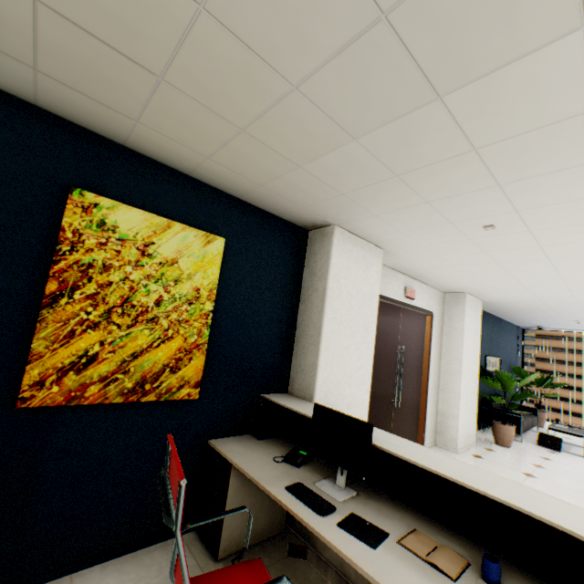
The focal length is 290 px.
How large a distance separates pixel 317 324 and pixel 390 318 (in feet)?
7.19

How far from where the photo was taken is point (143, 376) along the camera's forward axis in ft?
7.36

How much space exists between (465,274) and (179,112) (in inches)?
171

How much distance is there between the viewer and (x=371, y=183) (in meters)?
2.27

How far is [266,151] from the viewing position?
2037 millimetres

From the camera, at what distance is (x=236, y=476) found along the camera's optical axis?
7.64 ft

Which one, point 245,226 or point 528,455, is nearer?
point 245,226

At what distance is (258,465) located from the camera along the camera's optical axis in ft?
7.43

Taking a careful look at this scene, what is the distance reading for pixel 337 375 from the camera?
10.5ft

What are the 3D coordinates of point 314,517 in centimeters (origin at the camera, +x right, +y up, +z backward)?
(13, -133, -171)

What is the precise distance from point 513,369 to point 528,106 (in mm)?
10528

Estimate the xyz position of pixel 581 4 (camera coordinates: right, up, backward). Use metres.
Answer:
(0.97, 0.97, -0.98)

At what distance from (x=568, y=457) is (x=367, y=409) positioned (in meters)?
5.73

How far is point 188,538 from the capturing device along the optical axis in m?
2.41

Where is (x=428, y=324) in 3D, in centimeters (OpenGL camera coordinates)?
(264, -63, -566)

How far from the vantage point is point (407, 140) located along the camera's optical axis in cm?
174

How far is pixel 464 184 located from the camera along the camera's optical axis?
2113 mm

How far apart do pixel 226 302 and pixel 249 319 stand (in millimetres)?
310

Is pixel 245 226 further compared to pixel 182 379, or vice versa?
pixel 245 226

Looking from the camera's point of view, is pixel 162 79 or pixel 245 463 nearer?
pixel 162 79

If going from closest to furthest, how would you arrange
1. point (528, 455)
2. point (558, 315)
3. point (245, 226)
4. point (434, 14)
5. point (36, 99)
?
point (434, 14), point (36, 99), point (245, 226), point (528, 455), point (558, 315)

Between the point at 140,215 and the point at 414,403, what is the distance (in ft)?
17.4

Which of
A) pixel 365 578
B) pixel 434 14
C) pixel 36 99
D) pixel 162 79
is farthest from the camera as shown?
pixel 365 578
